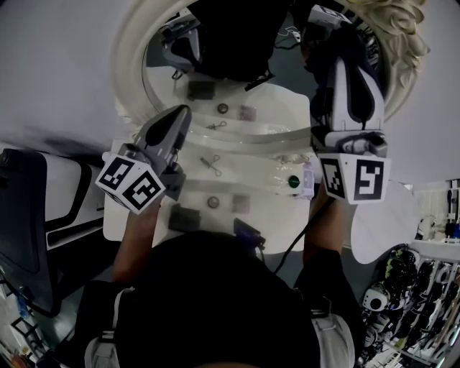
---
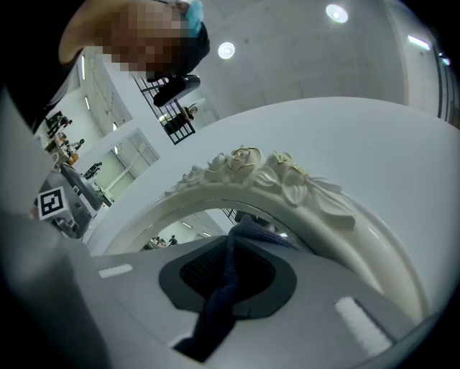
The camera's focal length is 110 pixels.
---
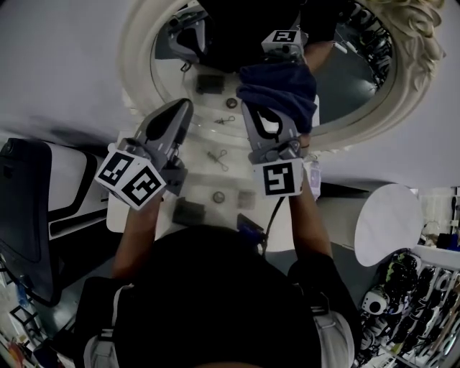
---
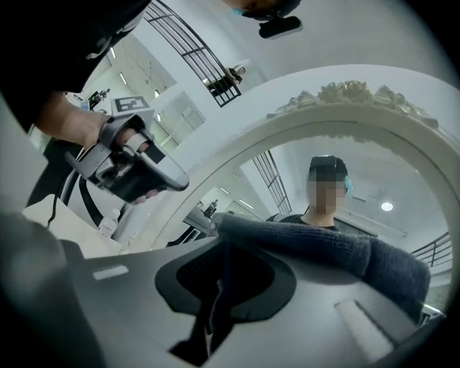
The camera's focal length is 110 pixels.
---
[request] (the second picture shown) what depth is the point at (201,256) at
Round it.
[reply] The distance from the camera to the point at (201,256) is 3 inches.
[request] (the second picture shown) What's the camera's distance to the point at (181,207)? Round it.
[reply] From the lens, the point at (181,207) is about 9 inches away.
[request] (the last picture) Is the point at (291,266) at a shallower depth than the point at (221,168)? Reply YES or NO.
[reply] YES
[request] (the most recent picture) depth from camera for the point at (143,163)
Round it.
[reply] Measured from the camera, the point at (143,163) is 5 inches away.
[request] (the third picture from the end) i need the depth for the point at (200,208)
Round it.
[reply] The point at (200,208) has a depth from the camera of 9 inches.
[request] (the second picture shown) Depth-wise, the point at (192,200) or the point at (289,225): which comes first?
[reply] Of the point at (192,200) and the point at (289,225), the camera is closer to the point at (289,225).
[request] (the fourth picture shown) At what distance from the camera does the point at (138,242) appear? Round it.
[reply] The camera depth at the point at (138,242) is 8 inches.
